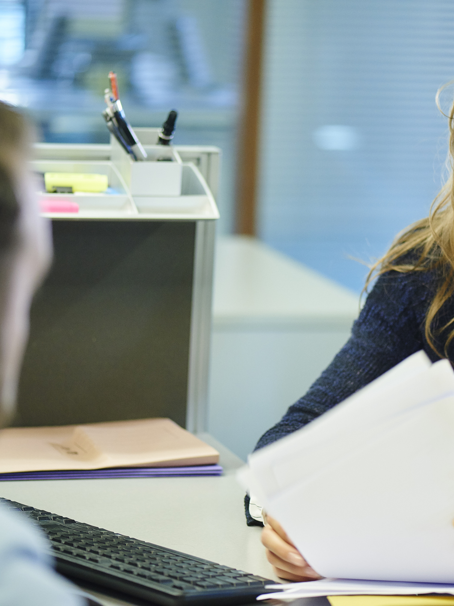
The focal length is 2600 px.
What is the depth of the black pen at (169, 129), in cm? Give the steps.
Edge pixels: (172, 109), (164, 145)
True size across the line of sight: about 3.6 cm
Size in the image = sqrt((172 - 164)^2 + (145 - 109)^2) = 37 px
Distance = focal length * true size / size in the image = 2600 * 3.6 / 37 = 253.0 cm
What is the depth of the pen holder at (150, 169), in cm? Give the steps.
Edge pixels: (111, 160), (181, 160)
True size across the line of sight: about 6.8 cm
Size in the image = 181 - 111 = 70 px
Distance = focal length * true size / size in the image = 2600 * 6.8 / 70 = 252.6 cm
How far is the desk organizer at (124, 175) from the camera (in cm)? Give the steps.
Edge pixels: (32, 168), (217, 169)
True size across the line of sight: about 18.0 cm
Size in the image = sqrt((217 - 32)^2 + (169 - 168)^2) = 185 px
Distance = focal length * true size / size in the image = 2600 * 18.0 / 185 = 253.0 cm
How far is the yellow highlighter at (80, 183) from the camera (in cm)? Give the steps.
Edge pixels: (44, 182), (108, 182)
True size across the line of sight: about 6.1 cm
Size in the image = 108 - 44 = 64 px
Distance = focal length * true size / size in the image = 2600 * 6.1 / 64 = 247.8 cm
